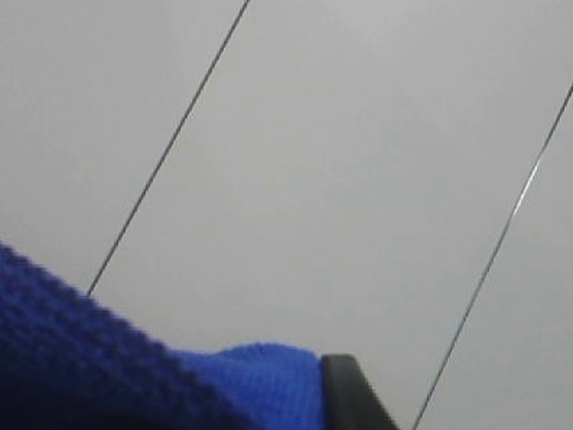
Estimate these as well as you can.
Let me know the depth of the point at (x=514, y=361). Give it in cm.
approximately 52.1 cm

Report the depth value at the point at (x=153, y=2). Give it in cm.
approximately 59.7 cm

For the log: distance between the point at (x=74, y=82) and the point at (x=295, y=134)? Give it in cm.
approximately 18.3 cm

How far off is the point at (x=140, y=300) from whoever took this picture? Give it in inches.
approximately 21.7 in

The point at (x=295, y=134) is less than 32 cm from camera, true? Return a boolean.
false

